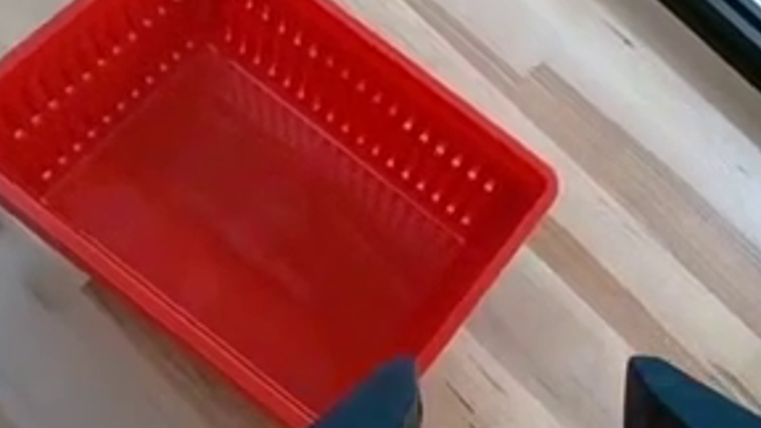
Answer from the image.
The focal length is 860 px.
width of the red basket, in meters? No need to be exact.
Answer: 0.16
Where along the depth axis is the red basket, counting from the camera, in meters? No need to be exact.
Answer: 0.33
